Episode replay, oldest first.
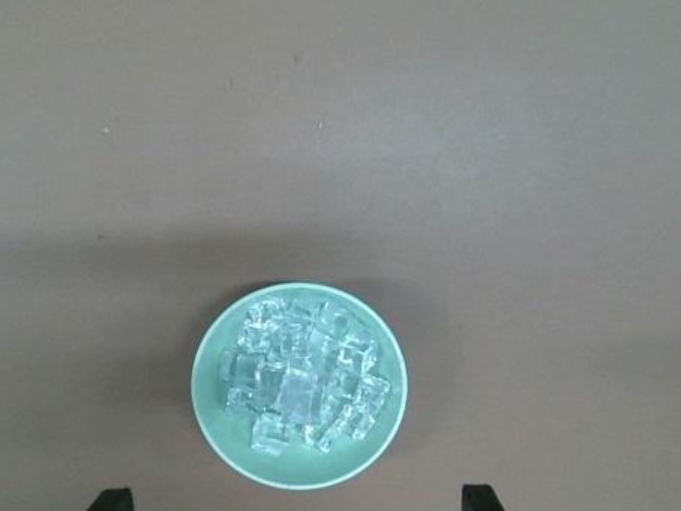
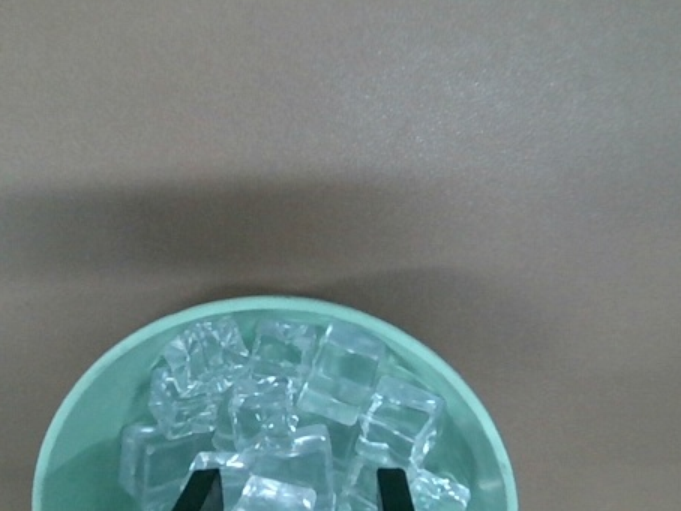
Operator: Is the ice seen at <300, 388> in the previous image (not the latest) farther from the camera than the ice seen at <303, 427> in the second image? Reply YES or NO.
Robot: YES
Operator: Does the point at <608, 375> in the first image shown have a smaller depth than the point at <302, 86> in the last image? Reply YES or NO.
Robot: NO
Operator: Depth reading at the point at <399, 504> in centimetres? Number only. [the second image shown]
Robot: 13.2
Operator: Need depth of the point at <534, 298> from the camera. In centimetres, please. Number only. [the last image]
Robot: 20.1
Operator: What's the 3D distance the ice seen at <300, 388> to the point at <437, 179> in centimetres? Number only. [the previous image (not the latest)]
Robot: 17.1
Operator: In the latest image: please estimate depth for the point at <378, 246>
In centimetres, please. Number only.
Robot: 19.8
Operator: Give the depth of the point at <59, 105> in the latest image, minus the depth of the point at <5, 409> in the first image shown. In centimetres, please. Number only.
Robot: -21.6
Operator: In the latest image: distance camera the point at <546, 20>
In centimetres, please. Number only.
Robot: 18.8
